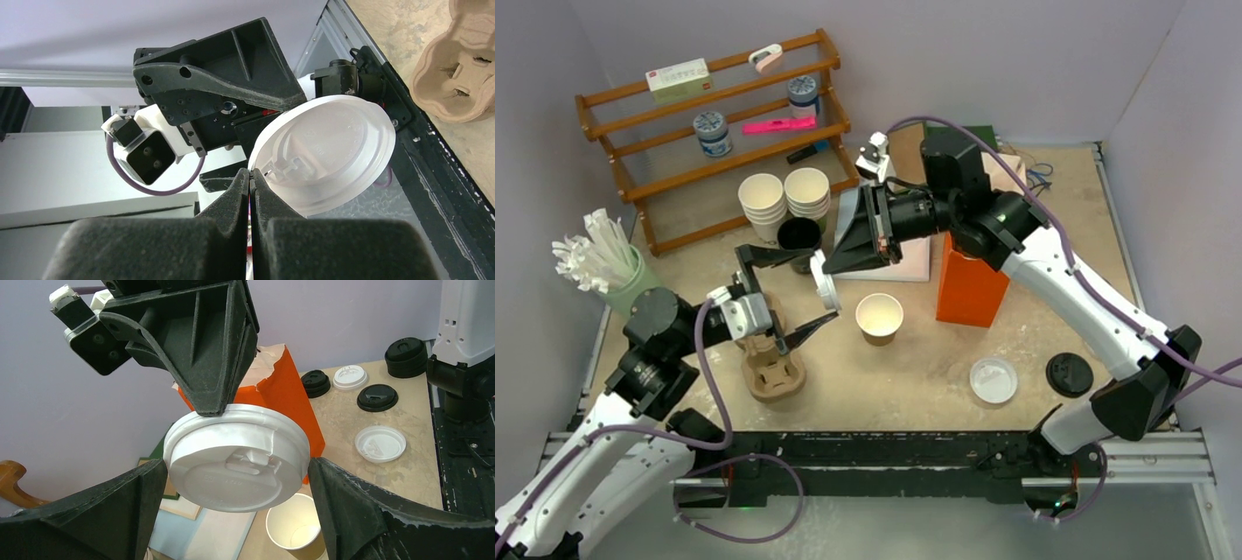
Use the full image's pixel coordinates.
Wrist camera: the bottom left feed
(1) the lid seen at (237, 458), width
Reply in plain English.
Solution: Something like 3.2 inches.
